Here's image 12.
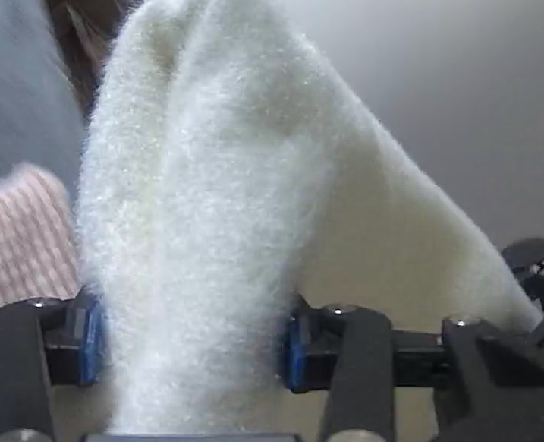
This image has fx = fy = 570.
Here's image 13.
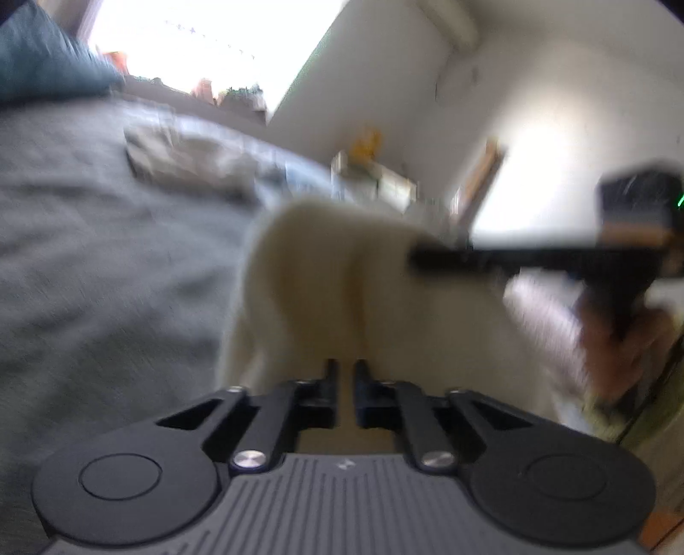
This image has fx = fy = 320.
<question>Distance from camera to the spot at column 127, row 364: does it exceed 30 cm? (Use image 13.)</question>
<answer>nope</answer>
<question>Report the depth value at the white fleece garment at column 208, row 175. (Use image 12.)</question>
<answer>12.0 cm</answer>
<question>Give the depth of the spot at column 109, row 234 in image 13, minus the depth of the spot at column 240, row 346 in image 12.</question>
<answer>12.5 cm</answer>
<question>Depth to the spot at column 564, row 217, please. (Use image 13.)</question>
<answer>164.5 cm</answer>
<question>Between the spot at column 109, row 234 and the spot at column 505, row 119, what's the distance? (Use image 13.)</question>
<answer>254.4 cm</answer>
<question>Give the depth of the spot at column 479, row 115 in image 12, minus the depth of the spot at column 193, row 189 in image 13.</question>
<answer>111.4 cm</answer>
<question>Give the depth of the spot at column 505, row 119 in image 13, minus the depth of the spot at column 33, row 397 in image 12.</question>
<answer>184.9 cm</answer>
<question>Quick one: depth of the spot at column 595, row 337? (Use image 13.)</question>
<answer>15.9 cm</answer>
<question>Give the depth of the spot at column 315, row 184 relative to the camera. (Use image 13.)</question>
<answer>85.8 cm</answer>
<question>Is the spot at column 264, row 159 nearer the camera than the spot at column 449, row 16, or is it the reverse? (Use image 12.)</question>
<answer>the spot at column 264, row 159</answer>
